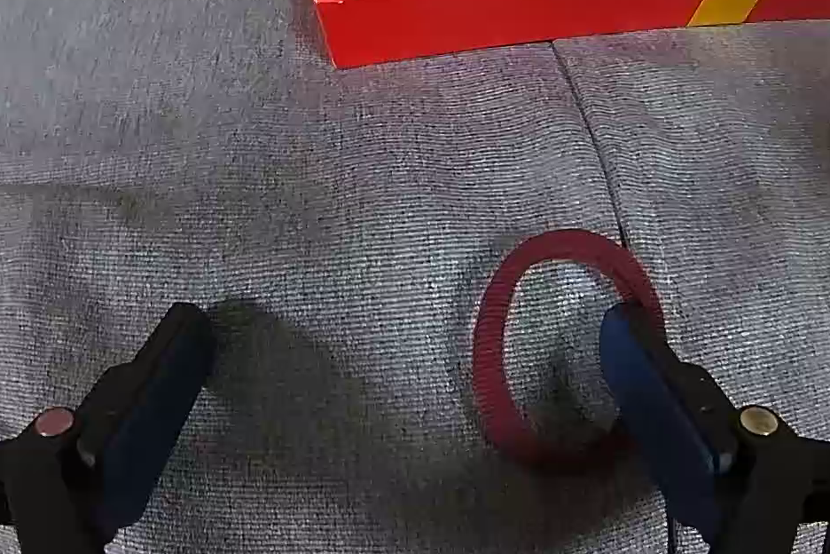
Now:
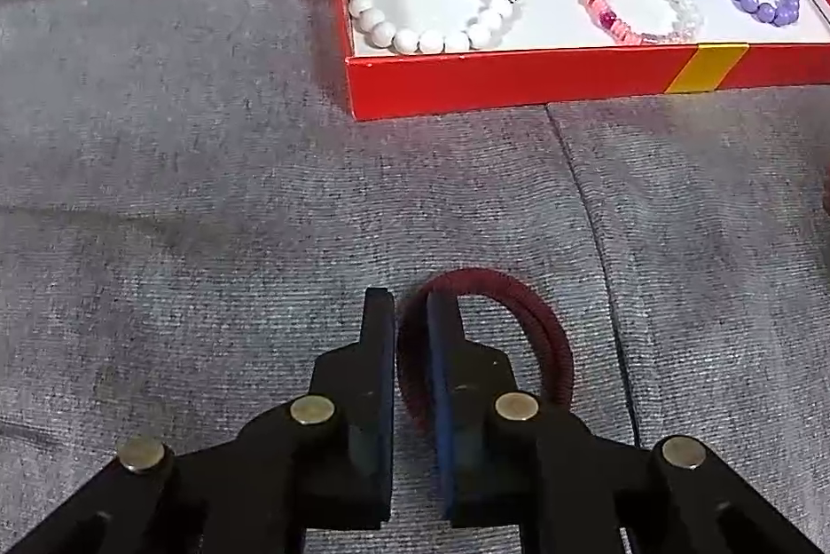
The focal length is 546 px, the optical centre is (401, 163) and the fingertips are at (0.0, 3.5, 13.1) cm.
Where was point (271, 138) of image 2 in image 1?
[240, 92]
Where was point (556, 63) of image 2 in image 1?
out of view
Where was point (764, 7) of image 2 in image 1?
out of view
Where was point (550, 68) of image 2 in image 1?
out of view
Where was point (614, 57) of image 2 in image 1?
out of view
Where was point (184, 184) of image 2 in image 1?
[144, 148]
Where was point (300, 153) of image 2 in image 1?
[270, 106]
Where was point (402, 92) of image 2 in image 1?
[382, 31]
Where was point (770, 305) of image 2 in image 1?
[816, 267]
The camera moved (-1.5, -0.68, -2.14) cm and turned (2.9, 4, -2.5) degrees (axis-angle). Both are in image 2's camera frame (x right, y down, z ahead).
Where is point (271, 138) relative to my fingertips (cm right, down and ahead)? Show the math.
In image 1: (240, 92)
Lens distortion: small
With the camera's turn undone = (240, 92) rotated by (-2.9, -4, 2.5) degrees = (201, 111)
Shift in x = 201 − 271 = -70 px
Pixels from centre = 201 − 401 = -200 px
Depth = (focal length × move right − pixels from centre × move ahead) ÷ shift = (546 × (-1.5) − (-200) × (-2.14)) ÷ (-70) = (-819 − 428) ÷ (-70) = -1247 ÷ (-70) = 17.8 cm
Right of the camera = (x − centre x) × depth ÷ focal length = (271 − 401) × 17.8 ÷ 546 = -4.2 cm
Down from the camera = (y − centre y) × depth ÷ focal length = (138 − 163) × 17.8 ÷ 546 = -0.8 cm
Offset = (right, down, depth) − fingertips = (-4.2, -0.8, 17.8) − (0.0, 3.5, 13.1) = (-4.2, -4.3, 4.7) cm
Would the fingertips close on that exact spot? no
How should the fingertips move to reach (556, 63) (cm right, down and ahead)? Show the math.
In image 1: out of view, so can't triangulate
Estimated depth ≈ 17.2 cm
Right of the camera ≈ 5.1 cm
Down from the camera ≈ -3.3 cm
Offset = (right, down, depth) − fingertips = (5.1, -3.3, 17.2) − (0.0, 3.5, 13.1) = (5.1, -6.8, 4.1) cm
Would the fingertips close on that exact spot? no
